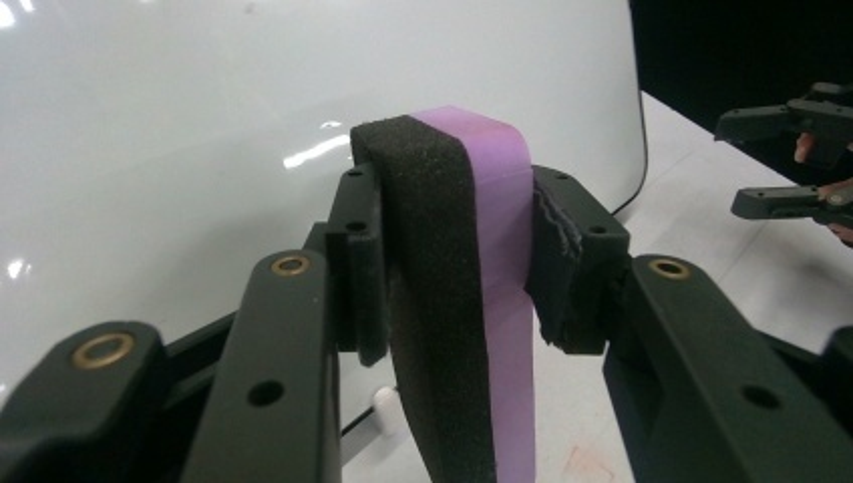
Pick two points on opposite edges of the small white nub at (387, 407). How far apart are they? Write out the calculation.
True size: about 2.4 cm
Edges: (382, 387), (394, 434)
Apparent size = sqrt((394 - 382)^2 + (434 - 387)^2) = 49 px
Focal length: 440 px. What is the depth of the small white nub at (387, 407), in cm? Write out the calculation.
Distance from the camera = focal length * true size / apparent size = 440 * 2.4 / 49 = 21.6 cm
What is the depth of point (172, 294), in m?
0.146
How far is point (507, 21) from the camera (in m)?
0.230
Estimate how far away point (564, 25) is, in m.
0.260
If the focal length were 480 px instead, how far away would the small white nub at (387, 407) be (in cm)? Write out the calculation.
Distance from the camera = focal length * true size / apparent size = 480 * 2.4 / 49 = 23.5 cm
